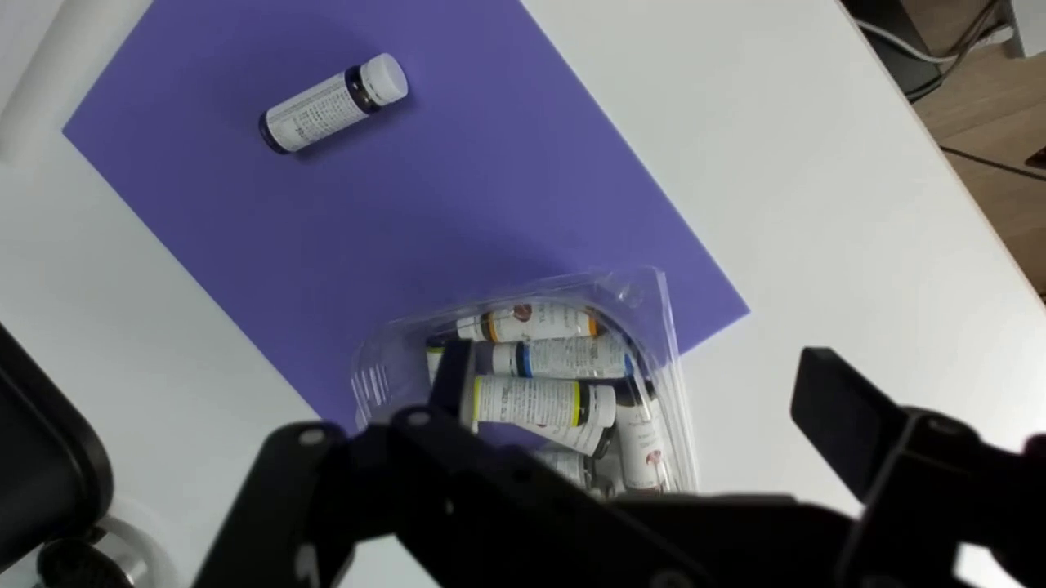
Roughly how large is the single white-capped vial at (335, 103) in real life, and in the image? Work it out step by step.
Physical size ≈ 8.1 cm
Opposite edges: (264, 139), (403, 70)
Size in the image = √((403 − 264)² + (139 − 70)²) = 155 px
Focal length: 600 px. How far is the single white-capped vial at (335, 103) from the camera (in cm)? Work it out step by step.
Distance from the camera = focal length × physical size ÷ size in the image = 600 × 8.1 ÷ 155 = 31.4 cm
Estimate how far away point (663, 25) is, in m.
0.278
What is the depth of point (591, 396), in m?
0.317
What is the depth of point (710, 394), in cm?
33.4
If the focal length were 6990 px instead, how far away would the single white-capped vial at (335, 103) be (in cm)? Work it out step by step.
Distance from the camera = focal length × physical size ÷ size in the image = 6990 × 8.1 ÷ 155 = 365.3 cm
